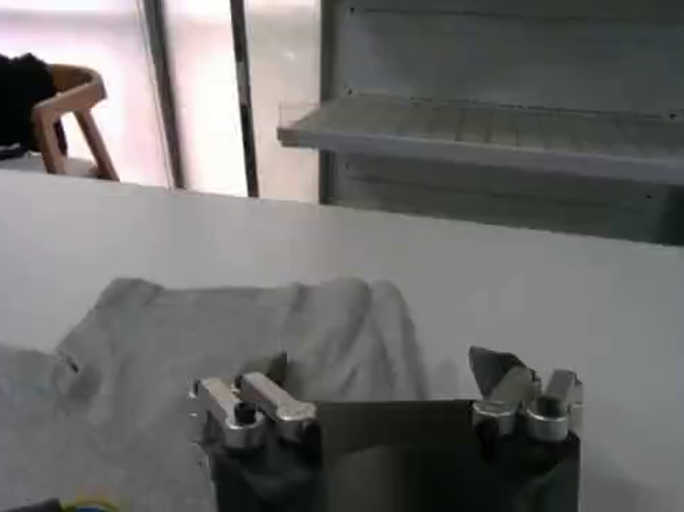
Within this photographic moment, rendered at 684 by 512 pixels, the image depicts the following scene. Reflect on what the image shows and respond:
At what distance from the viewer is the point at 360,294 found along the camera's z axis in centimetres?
28.0

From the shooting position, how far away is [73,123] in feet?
6.180

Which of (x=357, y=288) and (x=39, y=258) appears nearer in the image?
(x=357, y=288)

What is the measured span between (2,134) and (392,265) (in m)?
1.772

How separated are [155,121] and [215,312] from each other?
5.688 ft

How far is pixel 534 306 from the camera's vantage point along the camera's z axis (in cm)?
27.1

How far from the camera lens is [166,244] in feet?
1.130

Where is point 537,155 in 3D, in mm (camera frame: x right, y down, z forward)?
(356, -184, 821)

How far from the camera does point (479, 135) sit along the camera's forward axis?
907 mm

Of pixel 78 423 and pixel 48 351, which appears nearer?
pixel 78 423

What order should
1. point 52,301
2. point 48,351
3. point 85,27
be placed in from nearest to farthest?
point 48,351, point 52,301, point 85,27

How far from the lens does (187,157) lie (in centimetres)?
179.2

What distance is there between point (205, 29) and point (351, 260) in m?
1.514

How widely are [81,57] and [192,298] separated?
189.1 centimetres

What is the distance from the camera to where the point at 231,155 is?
1721 mm

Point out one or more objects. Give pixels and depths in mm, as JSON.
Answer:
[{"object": "sleeve cloth", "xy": [240, 334], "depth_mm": 247}]

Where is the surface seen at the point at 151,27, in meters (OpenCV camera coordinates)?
(-0.640, -0.770, 1.597)

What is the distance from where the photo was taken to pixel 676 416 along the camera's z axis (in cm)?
19.2
